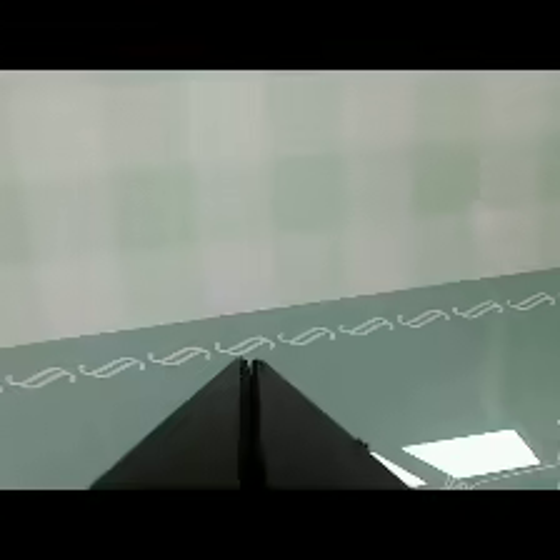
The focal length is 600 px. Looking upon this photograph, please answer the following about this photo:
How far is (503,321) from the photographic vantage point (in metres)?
0.36

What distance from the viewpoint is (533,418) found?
0.38 meters

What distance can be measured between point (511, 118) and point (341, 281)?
133 mm

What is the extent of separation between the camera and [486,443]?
379 mm

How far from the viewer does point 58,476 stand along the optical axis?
31.8 cm

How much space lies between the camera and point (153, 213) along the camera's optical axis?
0.30 meters

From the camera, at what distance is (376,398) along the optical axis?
0.35 metres

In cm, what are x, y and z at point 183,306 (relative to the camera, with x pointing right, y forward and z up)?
(-4.1, 31.5, -0.9)

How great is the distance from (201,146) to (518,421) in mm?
261

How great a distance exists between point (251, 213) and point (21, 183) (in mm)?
113

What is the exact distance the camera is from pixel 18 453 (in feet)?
1.02

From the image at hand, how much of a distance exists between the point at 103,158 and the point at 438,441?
0.26 meters

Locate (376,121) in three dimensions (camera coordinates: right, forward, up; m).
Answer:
(0.061, 0.320, 0.090)

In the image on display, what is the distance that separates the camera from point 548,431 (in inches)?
15.31

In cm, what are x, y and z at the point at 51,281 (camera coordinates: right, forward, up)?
(-10.4, 29.7, 0.4)

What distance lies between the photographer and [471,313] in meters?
0.36

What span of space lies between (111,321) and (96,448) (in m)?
0.07

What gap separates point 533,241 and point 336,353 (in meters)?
0.14
